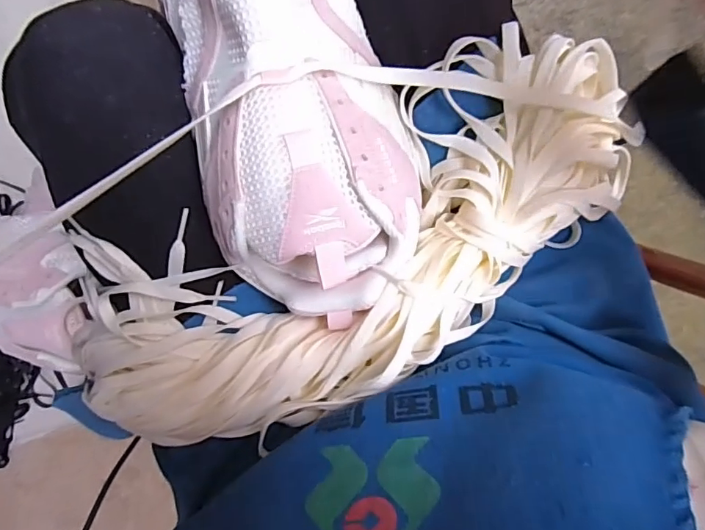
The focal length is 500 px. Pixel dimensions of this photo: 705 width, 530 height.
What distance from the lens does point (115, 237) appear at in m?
0.293

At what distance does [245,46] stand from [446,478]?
0.762ft

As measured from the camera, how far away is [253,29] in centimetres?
24.5

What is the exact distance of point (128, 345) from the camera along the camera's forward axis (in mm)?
306

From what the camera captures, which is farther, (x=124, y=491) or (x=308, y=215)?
(x=124, y=491)

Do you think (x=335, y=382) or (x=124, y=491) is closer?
(x=335, y=382)

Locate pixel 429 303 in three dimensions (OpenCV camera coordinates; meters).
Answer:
(0.045, 0.023, 0.293)

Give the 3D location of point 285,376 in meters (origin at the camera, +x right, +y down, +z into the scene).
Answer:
(-0.041, 0.067, 0.300)

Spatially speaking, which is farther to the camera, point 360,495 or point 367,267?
point 367,267

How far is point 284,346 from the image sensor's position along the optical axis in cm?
30.9

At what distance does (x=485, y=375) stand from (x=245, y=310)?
0.149m

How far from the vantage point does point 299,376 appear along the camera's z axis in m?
0.303

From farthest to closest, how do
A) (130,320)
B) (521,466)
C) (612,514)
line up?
(130,320) → (521,466) → (612,514)

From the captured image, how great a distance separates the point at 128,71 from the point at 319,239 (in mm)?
142

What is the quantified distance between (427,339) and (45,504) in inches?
31.06

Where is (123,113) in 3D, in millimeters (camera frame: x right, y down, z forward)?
(-126, -83, 270)

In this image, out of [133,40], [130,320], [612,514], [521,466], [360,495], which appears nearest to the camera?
[612,514]

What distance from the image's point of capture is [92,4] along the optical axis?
0.276m

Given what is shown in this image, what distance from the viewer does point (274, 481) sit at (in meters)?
0.270

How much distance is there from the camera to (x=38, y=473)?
75.5cm

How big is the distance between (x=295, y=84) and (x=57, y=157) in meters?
0.152

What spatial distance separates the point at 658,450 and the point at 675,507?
30 millimetres

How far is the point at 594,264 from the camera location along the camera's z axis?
0.339 m
